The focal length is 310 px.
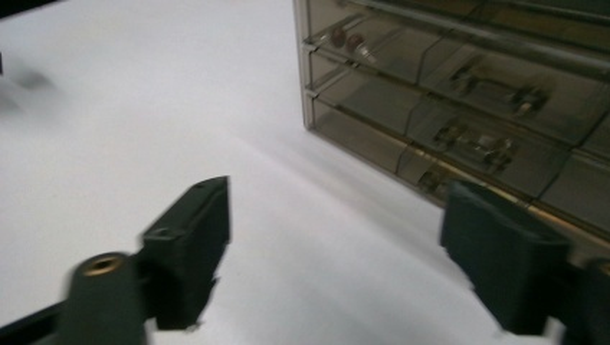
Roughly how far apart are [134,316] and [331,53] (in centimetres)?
17.0

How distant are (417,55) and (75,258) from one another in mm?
226

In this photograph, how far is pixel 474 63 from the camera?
5.25 inches

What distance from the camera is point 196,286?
2.77 inches

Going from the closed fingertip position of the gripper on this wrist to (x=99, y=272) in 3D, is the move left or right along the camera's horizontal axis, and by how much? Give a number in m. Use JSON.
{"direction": "left", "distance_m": 0.048}

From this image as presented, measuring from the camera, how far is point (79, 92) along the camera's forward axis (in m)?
0.31

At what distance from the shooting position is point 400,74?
16.2 centimetres

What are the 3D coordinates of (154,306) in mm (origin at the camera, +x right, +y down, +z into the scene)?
(-32, 29, 67)

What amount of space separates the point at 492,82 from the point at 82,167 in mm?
275

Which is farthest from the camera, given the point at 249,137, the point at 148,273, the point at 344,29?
the point at 249,137

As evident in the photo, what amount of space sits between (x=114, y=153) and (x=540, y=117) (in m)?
0.27

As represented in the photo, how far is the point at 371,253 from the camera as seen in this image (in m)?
0.18

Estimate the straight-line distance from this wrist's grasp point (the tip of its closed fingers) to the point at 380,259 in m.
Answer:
0.08

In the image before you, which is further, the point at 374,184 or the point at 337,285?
the point at 374,184

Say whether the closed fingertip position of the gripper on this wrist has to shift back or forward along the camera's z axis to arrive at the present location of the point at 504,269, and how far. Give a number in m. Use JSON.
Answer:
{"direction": "back", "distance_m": 0.041}

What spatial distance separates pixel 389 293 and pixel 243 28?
329 mm

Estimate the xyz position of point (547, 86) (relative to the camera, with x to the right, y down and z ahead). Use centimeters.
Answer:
(9.4, -3.3, 12.0)

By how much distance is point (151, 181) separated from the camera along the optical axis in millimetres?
224

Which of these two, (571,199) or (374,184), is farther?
(374,184)

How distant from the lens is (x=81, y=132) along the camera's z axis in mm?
266

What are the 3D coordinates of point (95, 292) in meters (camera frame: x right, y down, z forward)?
(-0.036, 0.021, 0.054)

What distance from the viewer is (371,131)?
0.20 m

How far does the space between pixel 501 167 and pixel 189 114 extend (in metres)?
0.23

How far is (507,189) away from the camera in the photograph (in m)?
0.15

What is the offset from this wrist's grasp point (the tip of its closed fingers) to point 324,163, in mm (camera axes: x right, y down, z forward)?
(5, -13, 111)

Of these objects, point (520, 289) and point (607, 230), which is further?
point (607, 230)

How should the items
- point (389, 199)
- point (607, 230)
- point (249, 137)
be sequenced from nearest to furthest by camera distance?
point (607, 230) < point (389, 199) < point (249, 137)
